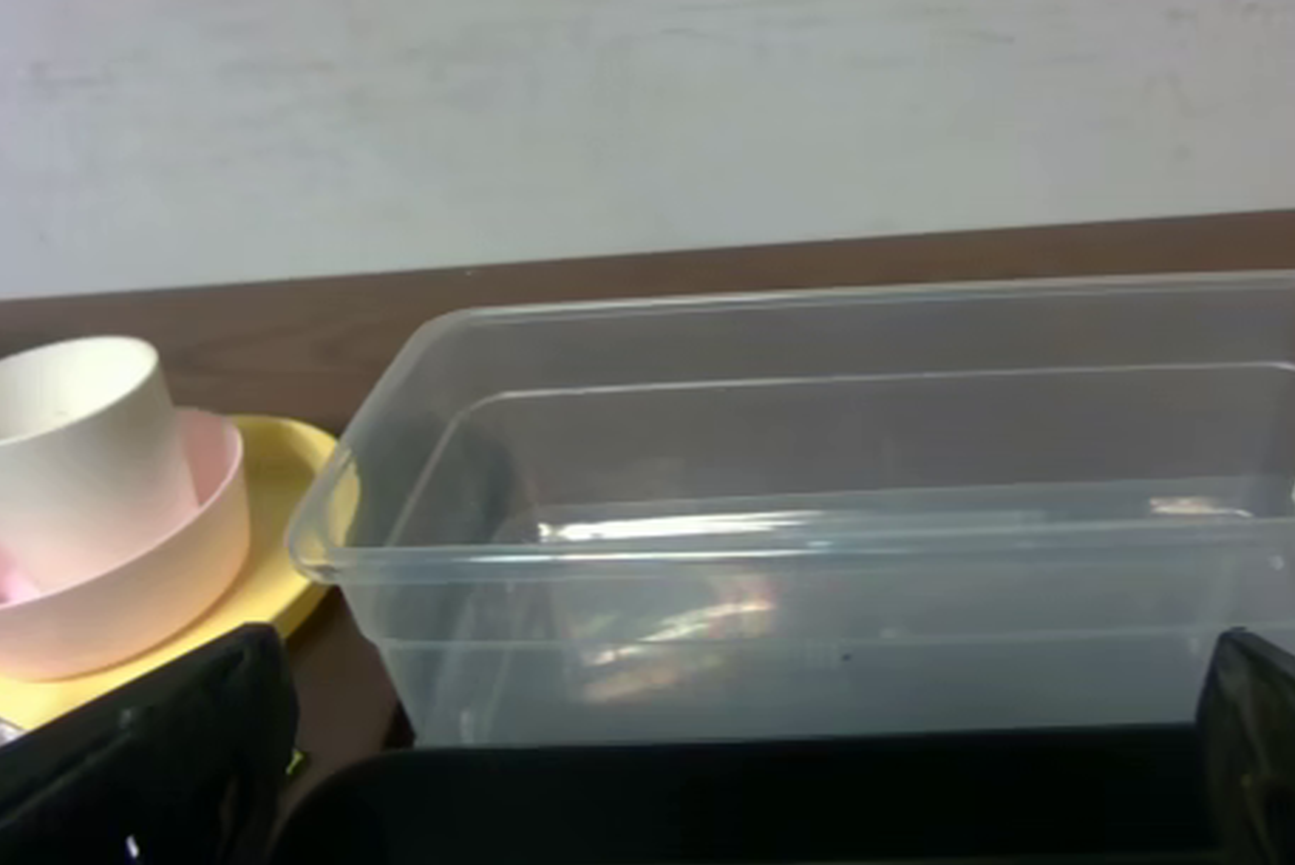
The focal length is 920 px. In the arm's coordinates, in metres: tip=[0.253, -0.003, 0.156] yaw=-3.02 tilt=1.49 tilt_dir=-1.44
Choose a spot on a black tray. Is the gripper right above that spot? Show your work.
Black tray: pixel (772, 829)
Spot straight below the gripper: below the image
Gap right in the image ≈ -0.007 m
Gap up in the image ≈ 0.085 m
Image right, in the arm's axes = (cos(yaw), sin(yaw)) = (cos(-3.02), sin(-3.02)) = (-0.993, -0.121)
Image up, in the arm's axes = (-sin(yaw), cos(yaw)) = (0.121, -0.993)
Move = gap right × image right + gap up × image up = -0.007 × (-0.993, -0.121) + 0.085 × (0.121, -0.993) = (0.017, -0.084) m
New position = tip + move = (0.253, -0.003) + (0.017, -0.084) = (0.270, -0.087) m
Distance to move = √(0.017² + (-0.084)²) = 0.086 m
Lined up (within 0.02 m)? 0.086 ≥ 0.02, so no
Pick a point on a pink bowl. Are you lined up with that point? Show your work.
Pink bowl: pixel (106, 588)
Spot straight below the gripper: below the image
Gap right in the image ≈ -0.222 m
Gap up in the image ≈ 0.160 m
Image right, in the arm's axes = (cos(yaw), sin(yaw)) = (cos(-3.02), sin(-3.02)) = (-0.993, -0.121)
Image up, in the arm's axes = (-sin(yaw), cos(yaw)) = (0.121, -0.993)
Move = gap right × image right + gap up × image up = -0.222 × (-0.993, -0.121) + 0.160 × (0.121, -0.993) = (0.240, -0.132) m
New position = tip + move = (0.253, -0.003) + (0.240, -0.132) = (0.493, -0.135) m
Distance to move = √(0.240² + (-0.132)²) = 0.274 m
Lined up (within 0.02 m)? 0.274 ≥ 0.02, so no
